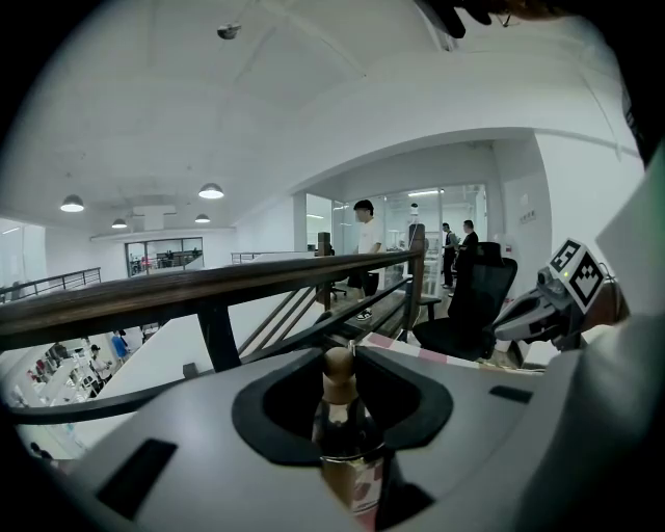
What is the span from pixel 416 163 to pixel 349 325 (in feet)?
9.476

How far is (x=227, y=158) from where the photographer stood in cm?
252.1

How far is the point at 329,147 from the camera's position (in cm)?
184.5

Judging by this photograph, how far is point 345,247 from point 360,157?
2945mm

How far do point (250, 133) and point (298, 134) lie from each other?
0.890 m

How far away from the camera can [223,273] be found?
0.857 feet

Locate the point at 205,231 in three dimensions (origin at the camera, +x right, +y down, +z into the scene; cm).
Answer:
(-506.1, -148.0, 505.2)

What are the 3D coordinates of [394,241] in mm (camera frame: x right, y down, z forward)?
(1435, -655, 3595)

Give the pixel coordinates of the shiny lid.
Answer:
(347, 434)

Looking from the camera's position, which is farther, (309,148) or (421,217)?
(421,217)

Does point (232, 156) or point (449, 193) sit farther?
point (449, 193)

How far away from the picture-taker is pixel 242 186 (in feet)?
11.449

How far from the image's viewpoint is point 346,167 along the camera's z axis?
1974 mm

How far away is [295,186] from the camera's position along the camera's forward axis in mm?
2636

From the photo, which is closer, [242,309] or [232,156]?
[242,309]

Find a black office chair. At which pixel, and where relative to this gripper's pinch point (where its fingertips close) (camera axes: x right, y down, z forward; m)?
(473, 308), offset (1.021, 0.238, 0.812)

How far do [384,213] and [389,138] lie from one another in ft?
7.682

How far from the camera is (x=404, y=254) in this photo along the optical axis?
3.388 ft

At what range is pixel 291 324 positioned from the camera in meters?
2.074
